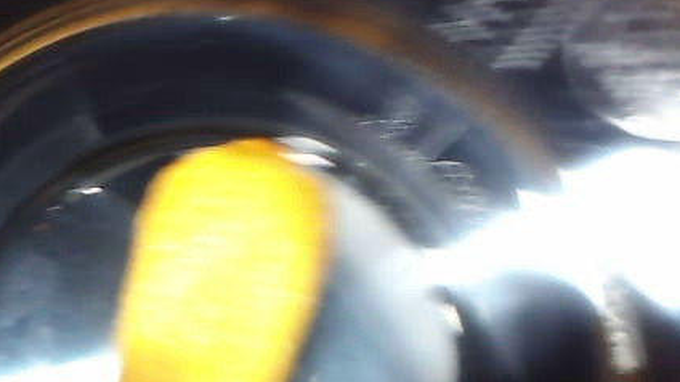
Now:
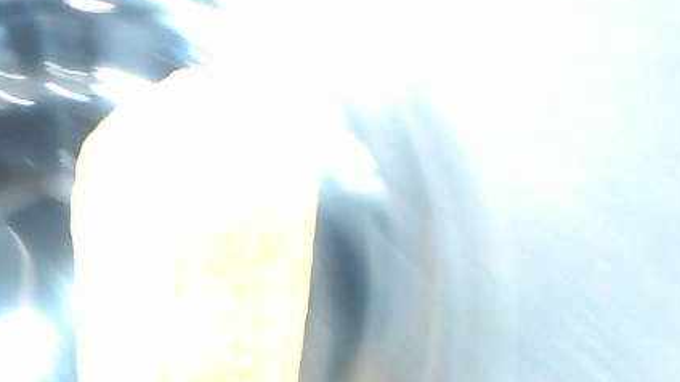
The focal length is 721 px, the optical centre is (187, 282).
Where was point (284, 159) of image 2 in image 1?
moved
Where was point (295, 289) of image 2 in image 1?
moved
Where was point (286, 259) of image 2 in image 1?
moved
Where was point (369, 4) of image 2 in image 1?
out of view
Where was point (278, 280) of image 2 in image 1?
moved
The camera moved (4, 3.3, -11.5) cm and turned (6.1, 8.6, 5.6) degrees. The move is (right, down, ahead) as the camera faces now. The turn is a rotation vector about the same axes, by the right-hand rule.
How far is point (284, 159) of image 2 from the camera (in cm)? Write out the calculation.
Match in image 1: it moved, so can't triangulate
Depth by eye ≈ 9.8 cm
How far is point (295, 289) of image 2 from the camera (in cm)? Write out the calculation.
Match in image 1: it moved, so can't triangulate
Depth by eye ≈ 10.3 cm
